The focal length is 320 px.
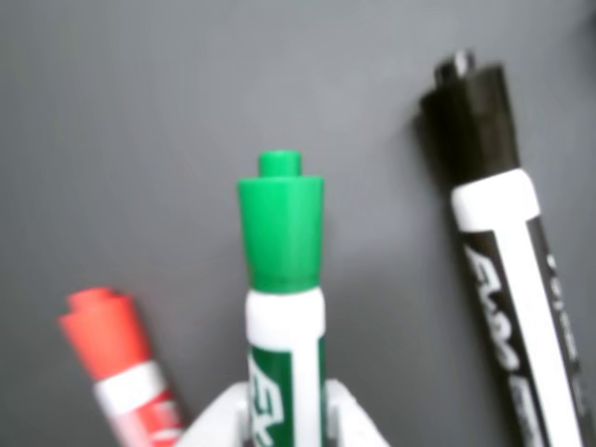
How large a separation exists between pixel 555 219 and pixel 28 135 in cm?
17.6

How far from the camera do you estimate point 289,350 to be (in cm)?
6.5

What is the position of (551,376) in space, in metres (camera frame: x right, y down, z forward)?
(0.059, 0.034, 0.074)

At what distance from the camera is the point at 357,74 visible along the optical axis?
94 millimetres

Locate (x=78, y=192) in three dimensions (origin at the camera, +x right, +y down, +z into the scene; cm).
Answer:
(-8.0, -1.3, 11.9)

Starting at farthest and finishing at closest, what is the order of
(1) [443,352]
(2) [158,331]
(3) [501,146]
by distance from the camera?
1. (2) [158,331]
2. (1) [443,352]
3. (3) [501,146]

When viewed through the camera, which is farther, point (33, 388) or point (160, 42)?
point (33, 388)

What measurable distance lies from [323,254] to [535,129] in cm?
6.8

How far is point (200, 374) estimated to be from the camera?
0.395 ft

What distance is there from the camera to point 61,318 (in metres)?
0.129

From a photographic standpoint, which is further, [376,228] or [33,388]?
[33,388]

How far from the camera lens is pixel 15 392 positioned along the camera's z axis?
0.142m

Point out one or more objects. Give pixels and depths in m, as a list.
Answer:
- green marker (285, 278): 0.063 m

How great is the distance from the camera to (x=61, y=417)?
13.8 centimetres

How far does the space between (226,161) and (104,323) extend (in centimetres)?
6.6

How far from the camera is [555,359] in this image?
7.3cm

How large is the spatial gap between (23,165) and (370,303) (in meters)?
0.137

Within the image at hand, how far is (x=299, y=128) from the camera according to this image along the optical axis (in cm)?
10.0
